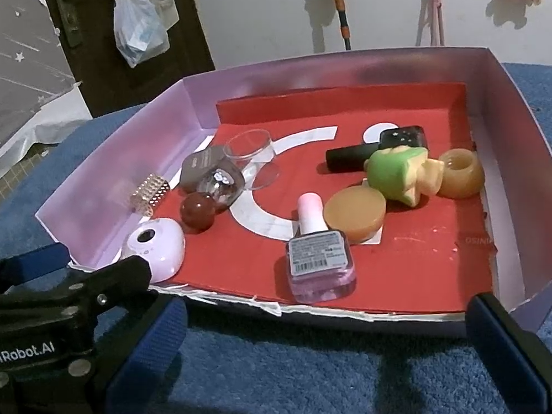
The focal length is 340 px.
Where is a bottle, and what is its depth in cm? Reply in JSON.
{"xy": [319, 255], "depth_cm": 17.4}
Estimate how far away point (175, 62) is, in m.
1.238
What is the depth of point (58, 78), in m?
0.660
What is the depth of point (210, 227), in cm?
24.0
